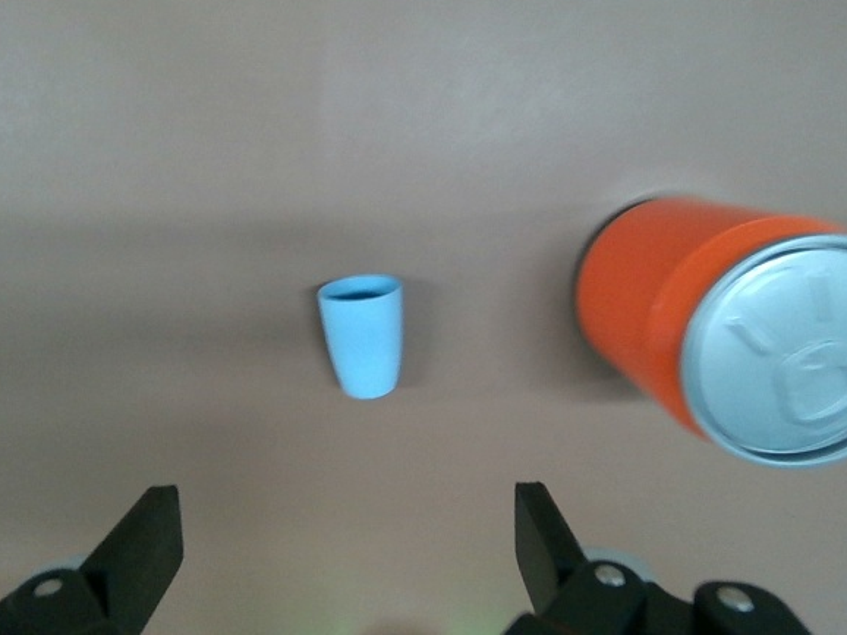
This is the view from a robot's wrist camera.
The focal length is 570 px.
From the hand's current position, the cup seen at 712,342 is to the right.
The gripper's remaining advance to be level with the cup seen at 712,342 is 8.3 in.
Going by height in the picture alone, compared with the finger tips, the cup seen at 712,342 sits higher.
